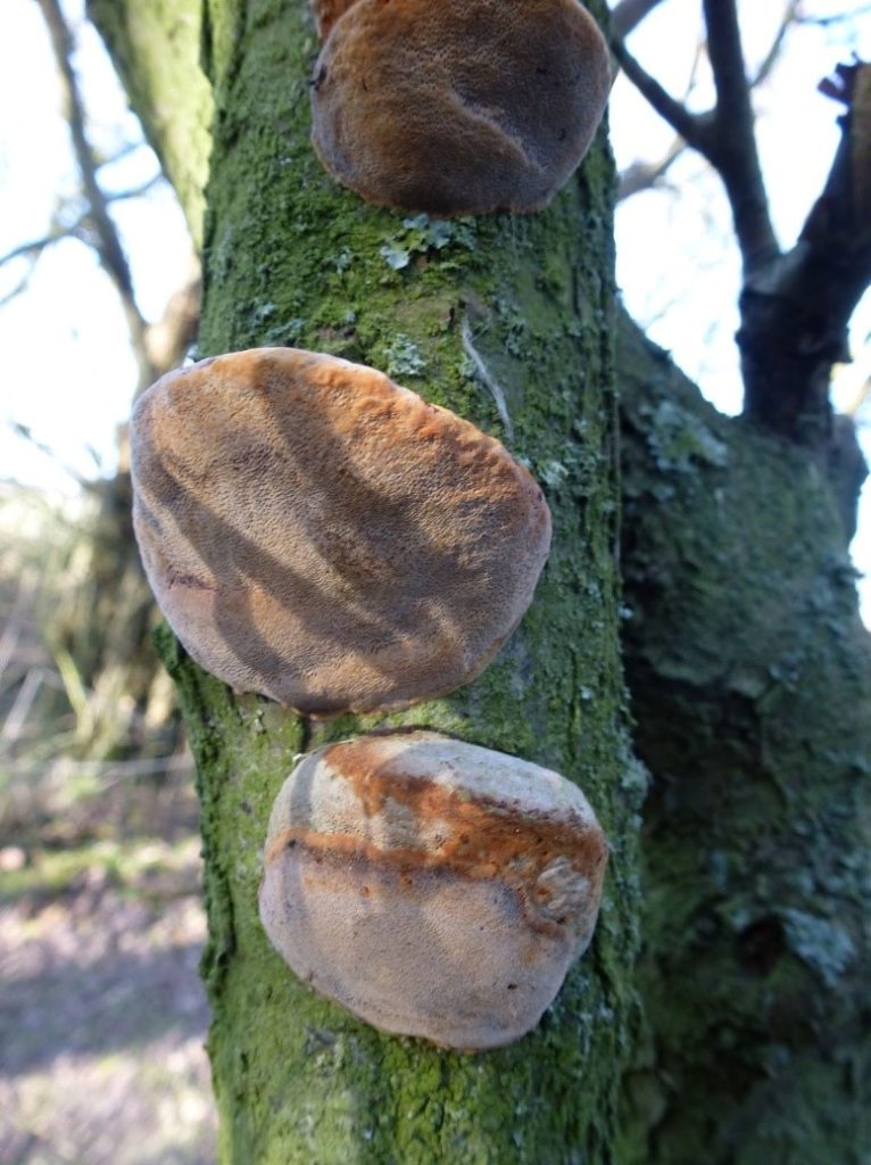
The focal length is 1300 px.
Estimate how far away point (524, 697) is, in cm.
25.6
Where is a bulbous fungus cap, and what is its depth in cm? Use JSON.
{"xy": [330, 530], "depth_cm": 22.5}
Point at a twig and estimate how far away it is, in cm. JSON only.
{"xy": [487, 379], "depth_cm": 26.3}
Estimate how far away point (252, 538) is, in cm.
23.3
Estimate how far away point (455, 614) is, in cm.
23.6
